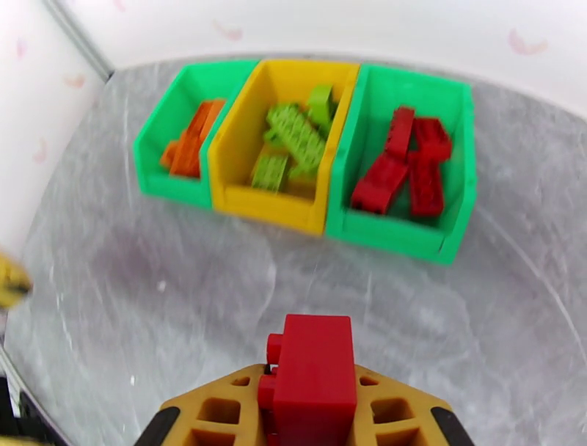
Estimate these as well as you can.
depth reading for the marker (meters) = no marker in this image
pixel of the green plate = green plate not found
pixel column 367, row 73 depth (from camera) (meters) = 0.283
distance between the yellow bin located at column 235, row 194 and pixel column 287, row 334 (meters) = 0.238
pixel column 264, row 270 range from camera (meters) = 0.312
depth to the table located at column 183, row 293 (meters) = 0.321
